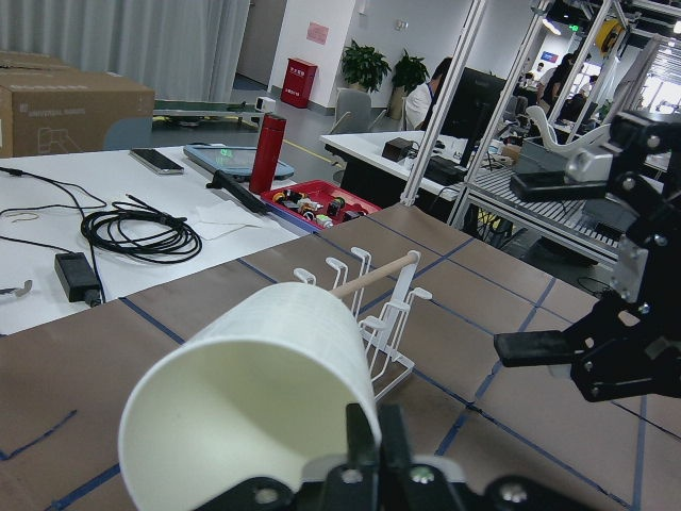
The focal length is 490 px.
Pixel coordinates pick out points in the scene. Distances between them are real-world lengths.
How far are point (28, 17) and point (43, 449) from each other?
3406mm

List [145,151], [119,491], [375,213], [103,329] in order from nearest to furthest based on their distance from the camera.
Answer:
[119,491]
[103,329]
[375,213]
[145,151]

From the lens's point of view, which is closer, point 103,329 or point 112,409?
point 112,409

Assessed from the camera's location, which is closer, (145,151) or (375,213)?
(375,213)

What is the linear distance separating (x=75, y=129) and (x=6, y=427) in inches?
103.70

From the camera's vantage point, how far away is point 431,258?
3.817 ft

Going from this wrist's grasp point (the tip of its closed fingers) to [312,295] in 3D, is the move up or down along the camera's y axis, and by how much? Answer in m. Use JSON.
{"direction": "up", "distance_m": 0.042}

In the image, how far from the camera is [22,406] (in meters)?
0.50

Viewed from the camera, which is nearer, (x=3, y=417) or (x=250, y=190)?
(x=3, y=417)

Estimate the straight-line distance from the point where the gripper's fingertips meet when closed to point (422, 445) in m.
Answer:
0.51

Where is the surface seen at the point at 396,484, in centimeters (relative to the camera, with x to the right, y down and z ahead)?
(1.2, 5.3, 11.3)

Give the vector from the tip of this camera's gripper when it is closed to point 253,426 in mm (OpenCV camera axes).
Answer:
(-49, 11, 40)

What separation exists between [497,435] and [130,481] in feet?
2.06

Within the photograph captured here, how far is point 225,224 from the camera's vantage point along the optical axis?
1174 mm

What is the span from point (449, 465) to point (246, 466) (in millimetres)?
100

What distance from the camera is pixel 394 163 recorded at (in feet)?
6.61

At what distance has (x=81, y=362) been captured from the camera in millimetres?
579

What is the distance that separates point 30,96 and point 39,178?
1659 mm

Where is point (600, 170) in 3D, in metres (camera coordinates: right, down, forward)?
(0.126, -0.041, 0.242)

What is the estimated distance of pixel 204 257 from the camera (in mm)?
1022

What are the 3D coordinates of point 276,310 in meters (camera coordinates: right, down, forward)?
(-0.024, 0.019, 0.172)

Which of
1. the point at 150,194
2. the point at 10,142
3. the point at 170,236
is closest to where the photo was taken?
the point at 170,236

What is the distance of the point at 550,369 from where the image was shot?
304 millimetres

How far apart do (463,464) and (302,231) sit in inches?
29.67

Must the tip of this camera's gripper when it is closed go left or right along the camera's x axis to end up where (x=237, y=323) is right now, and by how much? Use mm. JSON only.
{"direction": "left", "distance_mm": 46}

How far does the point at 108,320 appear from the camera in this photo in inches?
25.77

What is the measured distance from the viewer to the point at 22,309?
2.400 ft
